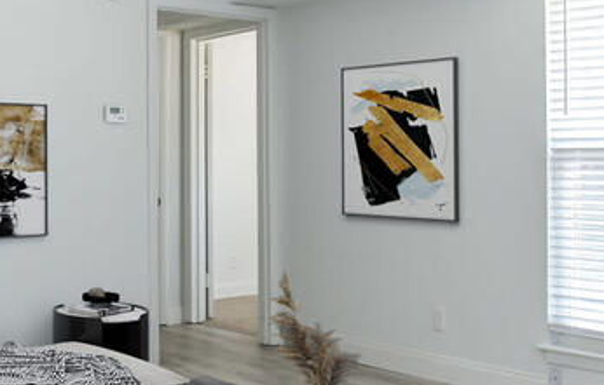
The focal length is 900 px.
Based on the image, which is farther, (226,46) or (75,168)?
(226,46)

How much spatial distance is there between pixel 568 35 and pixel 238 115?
13.6 ft

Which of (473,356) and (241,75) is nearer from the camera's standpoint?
(473,356)

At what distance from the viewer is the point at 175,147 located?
7552mm

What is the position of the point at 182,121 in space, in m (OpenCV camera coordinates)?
(-1.01, -0.60, 7.57)

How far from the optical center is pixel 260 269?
6500 mm

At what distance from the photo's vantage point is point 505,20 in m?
5.01

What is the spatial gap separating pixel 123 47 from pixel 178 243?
7.75 feet

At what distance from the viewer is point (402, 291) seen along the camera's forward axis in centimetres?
571

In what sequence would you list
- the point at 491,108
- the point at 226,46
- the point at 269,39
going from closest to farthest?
the point at 491,108
the point at 269,39
the point at 226,46

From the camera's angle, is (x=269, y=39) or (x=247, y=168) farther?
(x=247, y=168)

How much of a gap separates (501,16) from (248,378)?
2.64 metres

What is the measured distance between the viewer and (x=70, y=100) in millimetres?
5443

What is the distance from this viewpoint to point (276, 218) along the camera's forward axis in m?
6.46

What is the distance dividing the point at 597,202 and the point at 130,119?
2.87 metres

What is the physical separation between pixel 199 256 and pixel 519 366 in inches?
127

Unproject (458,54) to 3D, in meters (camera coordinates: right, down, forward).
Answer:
(0.92, -0.81, 5.26)

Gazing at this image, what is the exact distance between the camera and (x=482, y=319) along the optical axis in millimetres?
5239

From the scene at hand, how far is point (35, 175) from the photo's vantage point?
528 cm

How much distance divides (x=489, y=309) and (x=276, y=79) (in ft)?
7.57

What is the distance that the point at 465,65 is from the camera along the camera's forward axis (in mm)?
5229

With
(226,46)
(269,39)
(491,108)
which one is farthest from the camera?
(226,46)

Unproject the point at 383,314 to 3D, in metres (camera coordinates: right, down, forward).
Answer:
(0.52, 0.78, 5.85)
